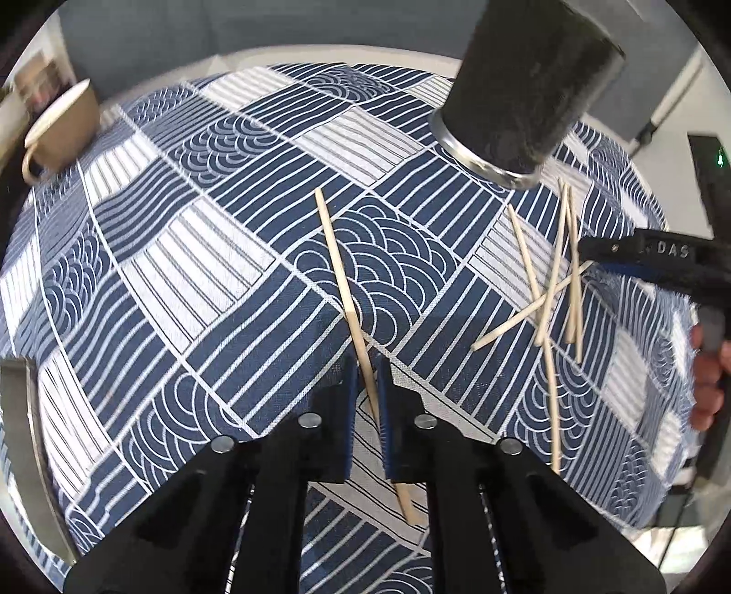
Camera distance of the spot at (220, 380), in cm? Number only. 11.5
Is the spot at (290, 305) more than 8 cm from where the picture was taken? Yes.
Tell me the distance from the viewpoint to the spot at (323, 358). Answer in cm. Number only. 12.8
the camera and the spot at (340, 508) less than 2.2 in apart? No.
